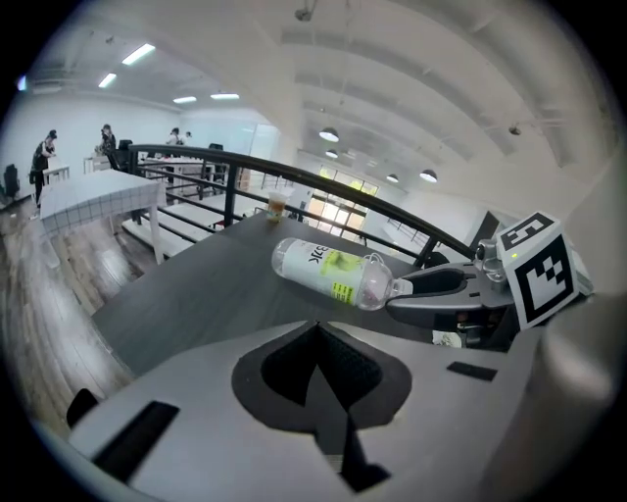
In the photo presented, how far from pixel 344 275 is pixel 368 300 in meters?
0.04

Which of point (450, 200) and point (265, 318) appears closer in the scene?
point (265, 318)

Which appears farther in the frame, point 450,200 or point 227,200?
point 450,200

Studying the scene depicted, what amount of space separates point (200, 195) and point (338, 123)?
5449 millimetres

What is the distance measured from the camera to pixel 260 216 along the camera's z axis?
69.7 cm

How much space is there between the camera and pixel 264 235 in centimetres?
54.4

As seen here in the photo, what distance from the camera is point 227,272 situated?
0.32 metres

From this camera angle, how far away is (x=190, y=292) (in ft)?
0.77

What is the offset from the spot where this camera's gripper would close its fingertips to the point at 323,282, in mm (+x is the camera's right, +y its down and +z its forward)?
(1, -13, 66)

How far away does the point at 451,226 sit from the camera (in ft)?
12.35

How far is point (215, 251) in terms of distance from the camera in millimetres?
367

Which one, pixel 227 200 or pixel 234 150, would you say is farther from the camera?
pixel 234 150

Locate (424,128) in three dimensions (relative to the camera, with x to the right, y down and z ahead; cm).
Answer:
(315.5, -349.5, 302.4)

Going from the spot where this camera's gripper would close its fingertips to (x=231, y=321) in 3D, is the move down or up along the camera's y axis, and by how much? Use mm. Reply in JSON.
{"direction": "down", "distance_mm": 74}

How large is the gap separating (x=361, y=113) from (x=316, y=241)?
5.50 metres

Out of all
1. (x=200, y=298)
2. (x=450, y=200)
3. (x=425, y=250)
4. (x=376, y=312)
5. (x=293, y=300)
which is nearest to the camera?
(x=200, y=298)

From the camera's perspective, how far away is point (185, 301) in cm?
21.6

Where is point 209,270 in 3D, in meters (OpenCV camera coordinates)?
(-0.251, 0.050, 0.304)

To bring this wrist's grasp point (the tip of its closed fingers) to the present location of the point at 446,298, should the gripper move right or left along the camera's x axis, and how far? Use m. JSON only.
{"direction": "right", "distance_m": 0.113}

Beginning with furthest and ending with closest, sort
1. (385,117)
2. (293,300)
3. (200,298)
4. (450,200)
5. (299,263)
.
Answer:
1. (450,200)
2. (385,117)
3. (293,300)
4. (200,298)
5. (299,263)

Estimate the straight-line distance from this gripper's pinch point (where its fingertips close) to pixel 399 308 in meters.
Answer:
0.08

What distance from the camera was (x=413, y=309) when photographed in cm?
12.4

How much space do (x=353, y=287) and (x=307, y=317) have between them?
176 mm

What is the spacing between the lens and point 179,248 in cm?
114.2

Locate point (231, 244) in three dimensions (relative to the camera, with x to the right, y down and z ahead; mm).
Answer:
(-260, -14, 423)

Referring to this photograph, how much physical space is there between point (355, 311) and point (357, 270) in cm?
23.4

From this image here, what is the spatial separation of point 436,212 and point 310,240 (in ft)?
19.53
